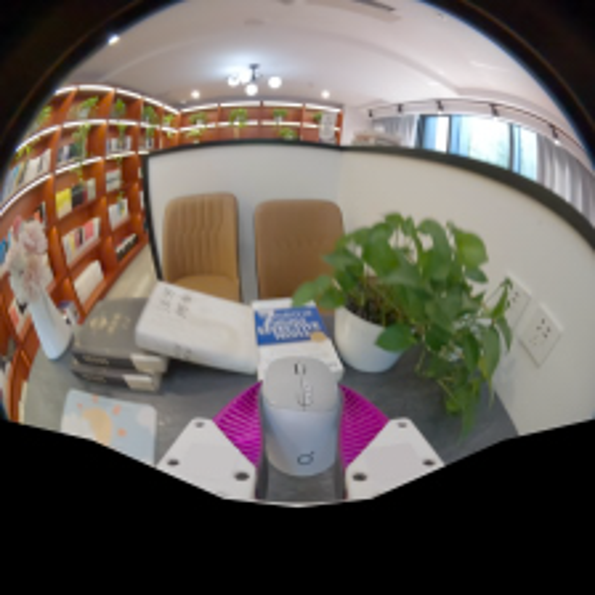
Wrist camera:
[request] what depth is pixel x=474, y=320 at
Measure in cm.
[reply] Somewhere near 26.4 centimetres.
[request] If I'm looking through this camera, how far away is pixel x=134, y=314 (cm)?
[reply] 37.9 centimetres from the camera.
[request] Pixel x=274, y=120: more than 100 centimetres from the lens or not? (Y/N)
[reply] Y
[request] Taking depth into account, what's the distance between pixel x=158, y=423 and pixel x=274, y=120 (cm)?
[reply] ~456.6 centimetres
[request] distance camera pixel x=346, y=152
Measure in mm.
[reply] 1053 millimetres from the camera.
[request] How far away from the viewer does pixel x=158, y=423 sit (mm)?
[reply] About 274 millimetres from the camera.
